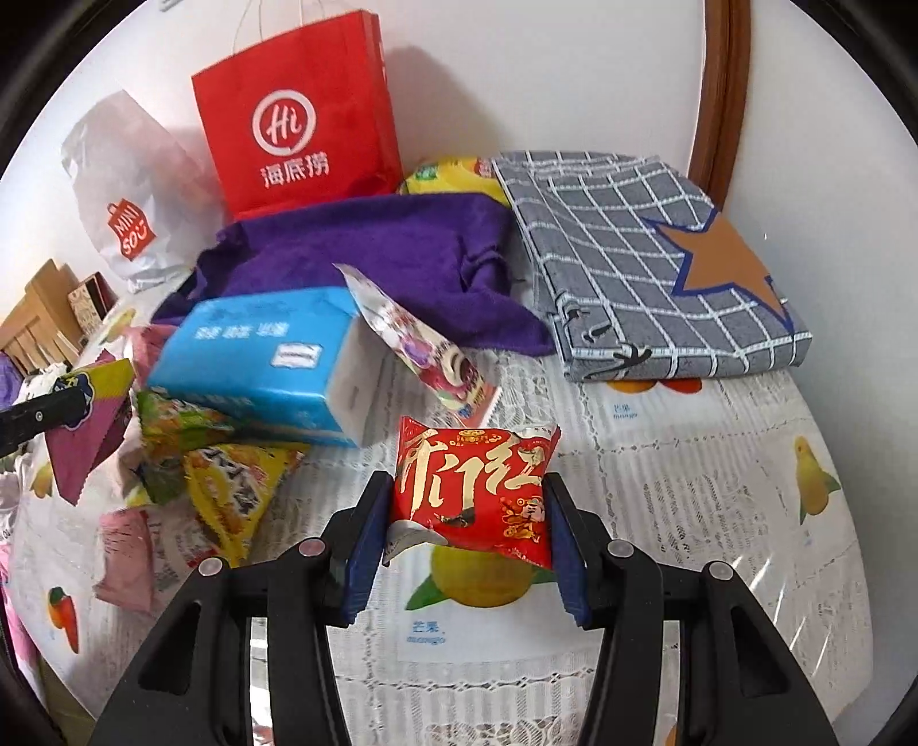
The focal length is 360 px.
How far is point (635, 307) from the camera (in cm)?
22.6
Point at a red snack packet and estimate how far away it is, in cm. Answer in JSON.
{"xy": [474, 488], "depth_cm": 9.8}
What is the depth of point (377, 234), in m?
0.354
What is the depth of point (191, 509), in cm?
14.6
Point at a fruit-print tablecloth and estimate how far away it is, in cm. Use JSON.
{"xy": [718, 488], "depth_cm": 17.0}
